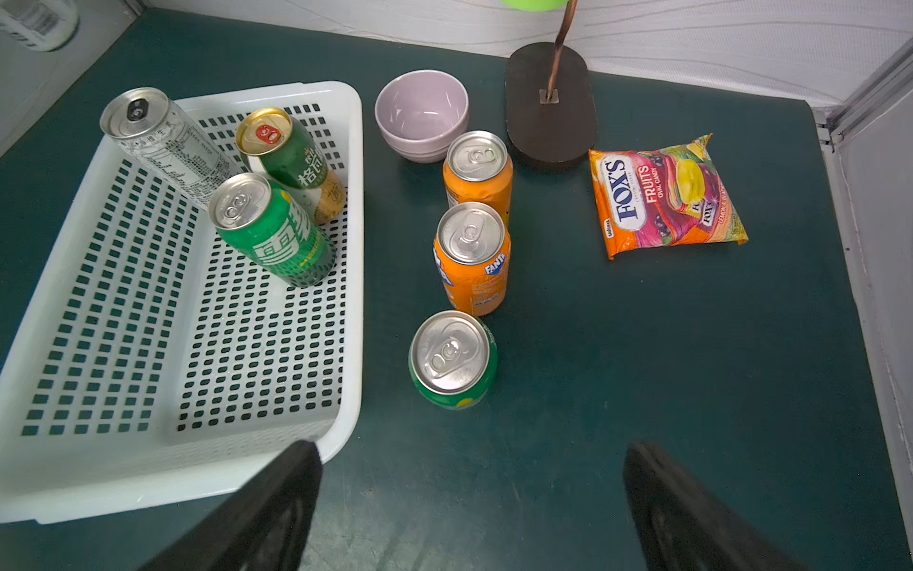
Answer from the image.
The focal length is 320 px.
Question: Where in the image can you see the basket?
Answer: column 149, row 469

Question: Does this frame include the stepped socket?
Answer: No.

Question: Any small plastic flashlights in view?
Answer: No.

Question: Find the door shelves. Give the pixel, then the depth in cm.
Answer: No door shelves in view, so I can't say.

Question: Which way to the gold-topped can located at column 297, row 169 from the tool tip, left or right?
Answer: Measured against the claw, the gold-topped can located at column 297, row 169 lies left.

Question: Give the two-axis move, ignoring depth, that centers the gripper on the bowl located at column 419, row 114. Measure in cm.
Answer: In its own frame, the gripper should go toward the bowl located at column 419, row 114 by 6.6 cm to the left and 8.1 cm up.

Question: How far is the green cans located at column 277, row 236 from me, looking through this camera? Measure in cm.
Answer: From where the picture was taken, the green cans located at column 277, row 236 are about 29.0 cm away.

